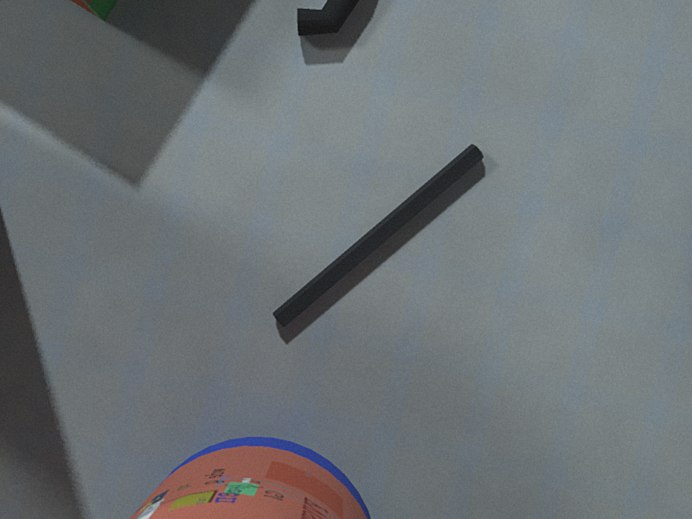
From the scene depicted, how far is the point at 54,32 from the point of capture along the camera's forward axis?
0.861ft

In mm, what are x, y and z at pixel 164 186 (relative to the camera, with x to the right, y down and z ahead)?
(-46, -19, 262)

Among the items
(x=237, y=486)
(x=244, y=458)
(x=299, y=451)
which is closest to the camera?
(x=237, y=486)

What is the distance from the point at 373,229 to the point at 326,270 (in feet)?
0.05

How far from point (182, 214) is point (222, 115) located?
0.03 metres

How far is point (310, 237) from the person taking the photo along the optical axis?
26.2cm

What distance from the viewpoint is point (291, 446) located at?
0.25m

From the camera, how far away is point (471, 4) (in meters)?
0.26

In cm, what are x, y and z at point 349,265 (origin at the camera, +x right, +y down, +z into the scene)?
(0.1, 0.2, 25.7)

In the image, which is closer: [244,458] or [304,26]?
[244,458]

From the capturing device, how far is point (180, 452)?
0.26 metres

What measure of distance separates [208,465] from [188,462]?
25 mm

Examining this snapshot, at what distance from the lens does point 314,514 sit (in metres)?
0.20

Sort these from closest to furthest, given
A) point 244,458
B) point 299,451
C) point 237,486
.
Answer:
point 237,486 < point 244,458 < point 299,451

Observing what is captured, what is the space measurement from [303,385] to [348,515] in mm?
49

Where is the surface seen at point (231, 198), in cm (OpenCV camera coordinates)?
(-2.9, -1.6, 26.2)

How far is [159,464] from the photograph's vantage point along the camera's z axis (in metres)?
0.26

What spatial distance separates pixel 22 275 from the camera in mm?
261

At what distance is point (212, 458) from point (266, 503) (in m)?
0.05

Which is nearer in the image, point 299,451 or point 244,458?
point 244,458

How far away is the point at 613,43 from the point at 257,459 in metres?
0.14

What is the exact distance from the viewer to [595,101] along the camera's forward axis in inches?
10.32
